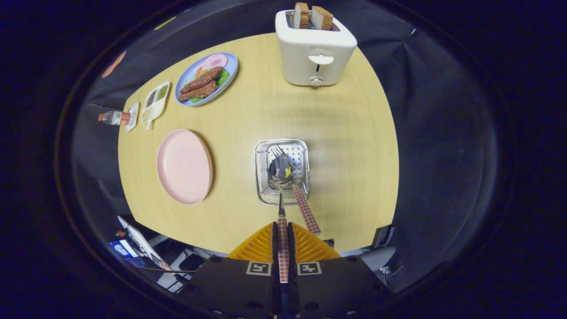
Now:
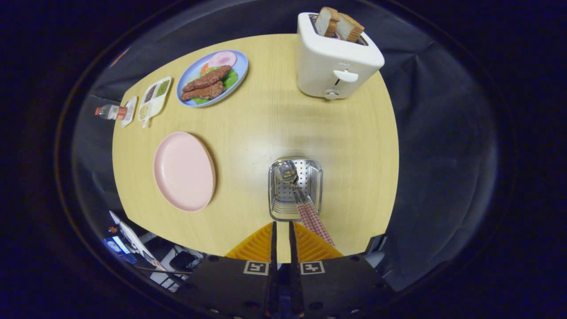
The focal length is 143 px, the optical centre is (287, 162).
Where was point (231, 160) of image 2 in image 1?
[227, 152]
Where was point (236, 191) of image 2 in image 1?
[233, 182]
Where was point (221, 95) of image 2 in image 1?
[215, 92]
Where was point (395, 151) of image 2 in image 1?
[393, 136]
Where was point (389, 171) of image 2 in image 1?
[389, 157]
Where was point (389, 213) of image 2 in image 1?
[394, 203]
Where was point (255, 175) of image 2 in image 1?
[251, 166]
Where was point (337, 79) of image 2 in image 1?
[317, 65]
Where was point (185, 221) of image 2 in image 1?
[186, 216]
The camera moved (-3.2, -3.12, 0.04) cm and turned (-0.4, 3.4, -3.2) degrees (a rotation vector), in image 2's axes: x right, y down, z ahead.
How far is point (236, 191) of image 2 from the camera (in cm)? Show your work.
Same point in image 1: (233, 182)
Lens distortion: too large to triangulate
Depth by eye ≈ 30.5 cm
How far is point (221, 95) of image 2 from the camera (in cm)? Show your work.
Same point in image 1: (215, 92)
Lens distortion: too large to triangulate
Depth by eye ≈ 25.1 cm
